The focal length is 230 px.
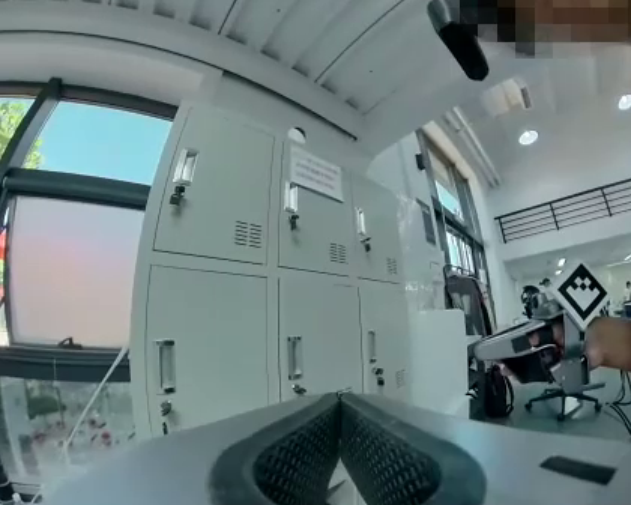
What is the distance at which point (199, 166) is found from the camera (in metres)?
0.55

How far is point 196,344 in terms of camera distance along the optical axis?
43.1cm

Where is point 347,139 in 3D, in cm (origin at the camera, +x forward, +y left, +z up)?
(184.3, -25.8, 96.8)

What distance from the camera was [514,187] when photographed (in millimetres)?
4967

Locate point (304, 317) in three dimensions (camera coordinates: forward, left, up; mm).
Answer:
(601, 33, -178)

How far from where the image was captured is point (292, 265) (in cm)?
62.7

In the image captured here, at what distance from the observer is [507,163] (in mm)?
5098

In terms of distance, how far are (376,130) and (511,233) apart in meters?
5.78

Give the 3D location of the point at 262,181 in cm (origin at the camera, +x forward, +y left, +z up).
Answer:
(64.5, 15.3, 20.6)

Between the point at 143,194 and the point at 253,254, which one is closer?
the point at 253,254

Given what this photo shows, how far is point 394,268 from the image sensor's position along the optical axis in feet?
3.01

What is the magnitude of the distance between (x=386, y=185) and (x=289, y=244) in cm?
164.9

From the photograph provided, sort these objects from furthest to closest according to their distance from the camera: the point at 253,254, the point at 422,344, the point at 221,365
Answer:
the point at 422,344
the point at 253,254
the point at 221,365

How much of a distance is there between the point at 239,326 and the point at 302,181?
48.9 centimetres

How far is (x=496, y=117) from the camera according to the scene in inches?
159.80

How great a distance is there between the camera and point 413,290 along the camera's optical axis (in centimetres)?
109.8

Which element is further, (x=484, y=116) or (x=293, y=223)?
(x=484, y=116)

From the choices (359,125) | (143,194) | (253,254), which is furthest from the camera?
(359,125)

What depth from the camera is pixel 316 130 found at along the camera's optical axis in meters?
1.63

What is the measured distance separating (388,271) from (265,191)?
1.827 ft

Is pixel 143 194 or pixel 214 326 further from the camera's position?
pixel 143 194

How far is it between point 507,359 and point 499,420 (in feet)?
7.49

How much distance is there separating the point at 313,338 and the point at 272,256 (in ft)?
0.83
